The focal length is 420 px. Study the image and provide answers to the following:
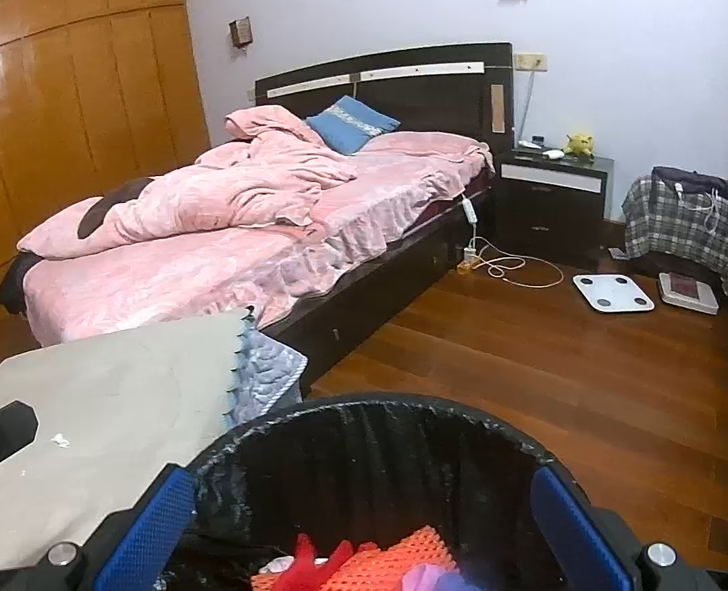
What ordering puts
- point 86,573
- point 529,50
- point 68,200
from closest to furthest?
1. point 86,573
2. point 529,50
3. point 68,200

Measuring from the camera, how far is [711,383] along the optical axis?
37.73 inches

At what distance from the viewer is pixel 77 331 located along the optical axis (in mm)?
773

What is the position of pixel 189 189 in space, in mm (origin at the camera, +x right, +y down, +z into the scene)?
(-525, -335, 1157)

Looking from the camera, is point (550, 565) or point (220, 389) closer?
point (550, 565)

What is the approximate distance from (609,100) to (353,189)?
4.354 ft

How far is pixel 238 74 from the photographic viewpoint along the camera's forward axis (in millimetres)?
2938

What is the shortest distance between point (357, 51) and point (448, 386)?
2141mm

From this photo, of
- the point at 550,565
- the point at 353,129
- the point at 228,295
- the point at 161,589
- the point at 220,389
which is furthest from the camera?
the point at 353,129

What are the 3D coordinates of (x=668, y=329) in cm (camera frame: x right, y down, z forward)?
(112.0, 8.2, 122.4)

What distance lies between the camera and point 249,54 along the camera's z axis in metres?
2.78

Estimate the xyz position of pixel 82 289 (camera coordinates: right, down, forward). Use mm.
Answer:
(-782, -46, 966)

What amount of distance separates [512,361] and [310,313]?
0.62 m

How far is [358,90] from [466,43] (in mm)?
743

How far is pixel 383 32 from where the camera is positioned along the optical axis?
2108mm

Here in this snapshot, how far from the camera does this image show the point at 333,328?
3.987 feet

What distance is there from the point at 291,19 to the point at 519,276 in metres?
2.32

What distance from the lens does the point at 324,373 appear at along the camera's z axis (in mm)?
1230

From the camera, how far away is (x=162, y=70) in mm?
2940

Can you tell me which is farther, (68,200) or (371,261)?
(68,200)

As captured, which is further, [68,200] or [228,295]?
[68,200]

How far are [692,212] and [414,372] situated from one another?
53.64 inches

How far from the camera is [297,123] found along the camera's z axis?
1765 millimetres
